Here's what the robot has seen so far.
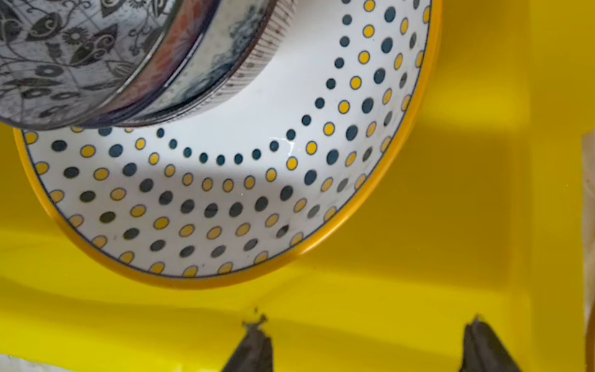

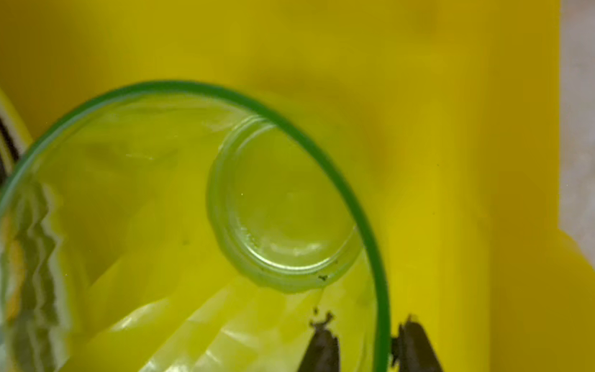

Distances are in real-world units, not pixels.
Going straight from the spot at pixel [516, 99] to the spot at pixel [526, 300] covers 3.3 centimetres.
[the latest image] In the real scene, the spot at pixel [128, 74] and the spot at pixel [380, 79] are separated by 10.0 centimetres, point to point.
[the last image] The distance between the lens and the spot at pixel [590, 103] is 16.3 centimetres.
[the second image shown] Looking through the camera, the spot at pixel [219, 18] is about 18.6 centimetres away.
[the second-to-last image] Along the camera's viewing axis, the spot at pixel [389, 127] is 17.2 centimetres out.
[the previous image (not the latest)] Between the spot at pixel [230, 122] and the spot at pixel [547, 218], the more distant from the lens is the spot at pixel [230, 122].
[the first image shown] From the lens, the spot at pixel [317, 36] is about 20.5 centimetres away.
